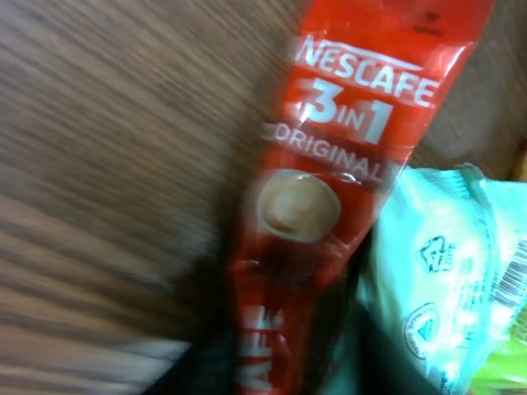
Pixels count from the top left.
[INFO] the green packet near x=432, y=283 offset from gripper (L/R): Right: 0.036 metres.
